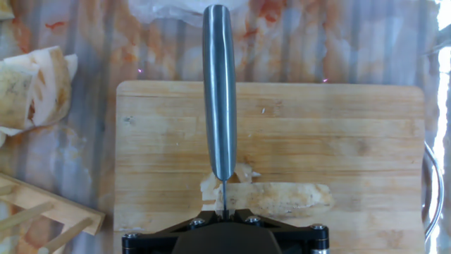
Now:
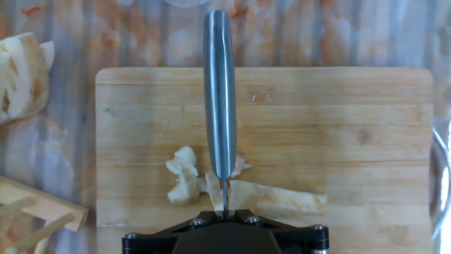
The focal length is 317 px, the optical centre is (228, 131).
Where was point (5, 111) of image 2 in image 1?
[30, 119]
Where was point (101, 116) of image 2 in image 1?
[121, 125]
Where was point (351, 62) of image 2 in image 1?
[350, 80]
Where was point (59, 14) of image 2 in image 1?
[82, 29]
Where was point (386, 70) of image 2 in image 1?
[382, 88]
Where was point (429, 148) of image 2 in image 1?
[421, 159]
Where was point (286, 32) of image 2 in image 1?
[292, 51]
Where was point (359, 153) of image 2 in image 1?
[358, 163]
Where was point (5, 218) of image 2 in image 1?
[22, 222]
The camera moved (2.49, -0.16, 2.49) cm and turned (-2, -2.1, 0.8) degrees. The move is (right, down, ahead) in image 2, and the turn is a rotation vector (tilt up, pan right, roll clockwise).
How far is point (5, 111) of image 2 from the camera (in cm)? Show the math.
Match in image 1: (30, 119)
Lens distortion: small
Corrected for the turn = (30, 119) rotated by (2, 2.1, -0.8) degrees = (45, 111)
Shift in x = 45 - 5 = 40 px
Pixels from centre = 45 - 228 = -183 px
Depth = (focal length * move right - pixels from centre * move ahead) / shift = (317 * 2.49 - (-183) * 2.49) / 40 = (789.33 - (-455.67)) / 40 = 1245 / 40 = 31.1 cm
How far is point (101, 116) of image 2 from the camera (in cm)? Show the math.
Match in image 1: (121, 125)
Lens distortion: small
Corrected for the turn = (121, 125) rotated by (2, 2.1, -0.8) degrees = (134, 115)
Shift in x = 134 - 101 = 33 px
Pixels from centre = 134 - 228 = -94 px
Depth = (focal length * move right - pixels from centre * move ahead) / shift = (317 * 2.49 - (-94) * 2.49) / 33 = (789.33 - (-234.06)) / 33 = 1023.39 / 33 = 31.0 cm
